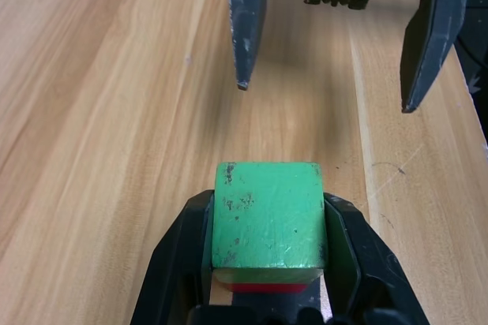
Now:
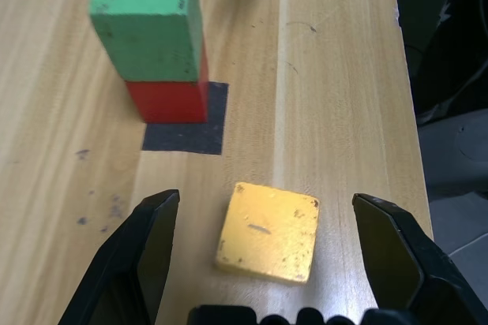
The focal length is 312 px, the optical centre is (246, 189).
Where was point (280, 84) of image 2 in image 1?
hidden
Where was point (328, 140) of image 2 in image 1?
[442, 318]
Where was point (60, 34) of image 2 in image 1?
[134, 175]
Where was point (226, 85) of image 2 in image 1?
hidden
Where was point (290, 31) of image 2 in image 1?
[378, 174]
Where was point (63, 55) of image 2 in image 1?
[138, 201]
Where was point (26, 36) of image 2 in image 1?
[99, 178]
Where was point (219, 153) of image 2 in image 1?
out of view
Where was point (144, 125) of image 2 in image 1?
[231, 293]
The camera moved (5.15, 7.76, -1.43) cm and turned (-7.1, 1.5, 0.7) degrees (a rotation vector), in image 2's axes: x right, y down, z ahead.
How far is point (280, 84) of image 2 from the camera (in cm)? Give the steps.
Same point in image 1: hidden, so can't triangulate
Depth by eye ≈ 20.8 cm
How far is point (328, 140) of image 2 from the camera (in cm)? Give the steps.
Same point in image 1: (442, 318)
Lens distortion: small
Corrected for the turn = (442, 318) rotated by (7.1, -1.5, -0.7) degrees = (424, 271)
Parallax in y = 271 - 140 = 131 px
Pixels from centre = 271 - 189 = 82 px
Depth = (focal length · move down - pixels from centre · move ahead) / parallax = (312 · 7.76 - 82 · (-1.43)) / 131 = (2421.12 - (-117.26)) / 131 = 2538.38 / 131 = 19.4 cm
